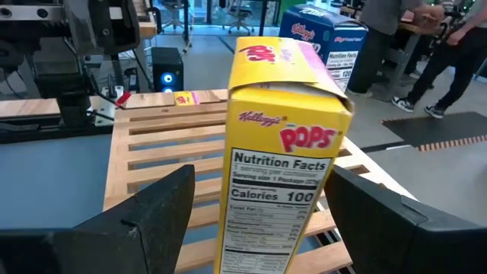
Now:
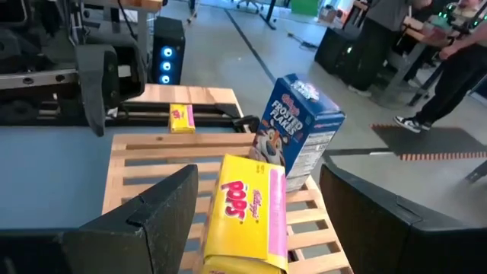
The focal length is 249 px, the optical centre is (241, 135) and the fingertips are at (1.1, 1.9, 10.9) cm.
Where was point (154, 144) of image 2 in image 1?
[160, 115]
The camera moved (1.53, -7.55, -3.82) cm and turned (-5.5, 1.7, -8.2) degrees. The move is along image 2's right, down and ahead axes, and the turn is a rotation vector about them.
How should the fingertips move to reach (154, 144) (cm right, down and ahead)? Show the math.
In image 1: (160, 115)
Lens distortion: small
Corrected for the turn = (160, 115) rotated by (5.5, -1.7, 8.2) degrees = (156, 78)
Shift in y = 78 - 144 = -66 px
Pixels from centre = 78 - 135 = -57 px
Depth = (focal length * move down - pixels from centre * move ahead) / shift = (249 * (-7.55) - (-57) * (-3.82)) / (-66) = (-1879.95 - 217.74) / (-66) = -2097.69 / (-66) = 31.8 cm
Right of the camera = (x - centre x) * depth / focal length = (154 - 241) * 31.8 / 249 = -11.1 cm
Down from the camera = (y - centre y) * depth / focal length = (144 - 135) * 31.8 / 249 = 1.1 cm
Offset = (right, down, depth) - fingertips = (-11.1, 1.1, 31.8) - (1.1, 1.9, 10.9) = (-12.2, -0.8, 20.9) cm
If I closed now, would that point be between the fingertips? no
